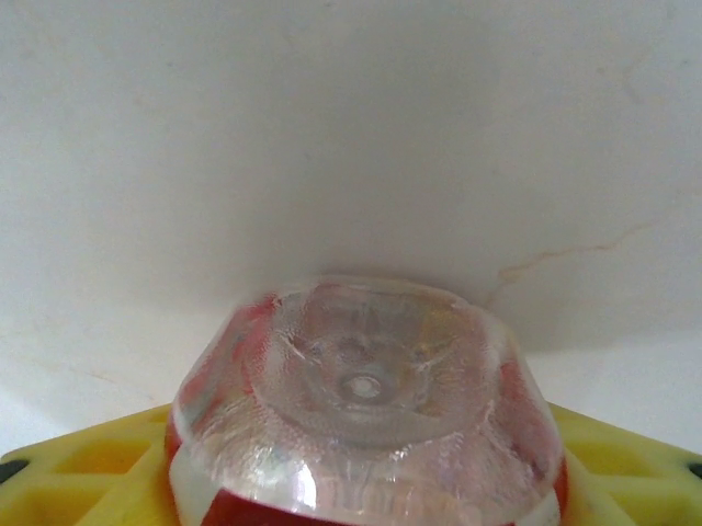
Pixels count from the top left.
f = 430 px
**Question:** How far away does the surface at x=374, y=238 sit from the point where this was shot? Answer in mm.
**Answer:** 97 mm

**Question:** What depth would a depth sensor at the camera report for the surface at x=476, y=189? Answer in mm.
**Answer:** 89 mm

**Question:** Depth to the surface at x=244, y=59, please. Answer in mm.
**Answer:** 85 mm

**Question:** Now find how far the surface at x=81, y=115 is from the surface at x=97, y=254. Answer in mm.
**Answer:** 34 mm

